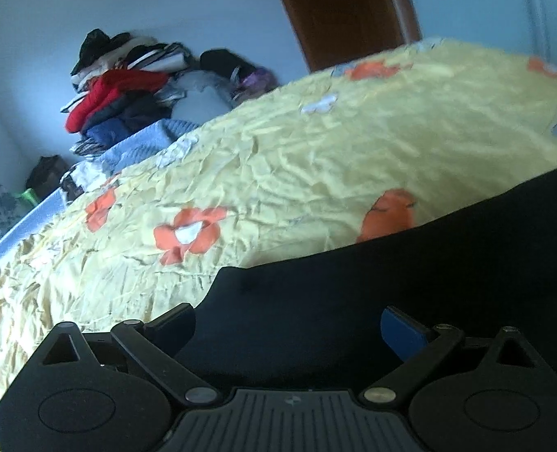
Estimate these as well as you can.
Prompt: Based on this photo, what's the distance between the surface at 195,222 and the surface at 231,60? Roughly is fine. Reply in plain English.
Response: That's roughly 2044 mm.

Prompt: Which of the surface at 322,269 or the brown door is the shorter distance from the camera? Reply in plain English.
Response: The closer one is the surface at 322,269.

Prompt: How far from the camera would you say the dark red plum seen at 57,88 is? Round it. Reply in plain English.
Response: I can't see the dark red plum here.

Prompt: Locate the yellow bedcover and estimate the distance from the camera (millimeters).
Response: 295,165, 330 mm

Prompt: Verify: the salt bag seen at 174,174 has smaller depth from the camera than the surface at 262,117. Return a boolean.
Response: I can't find the salt bag in this picture.

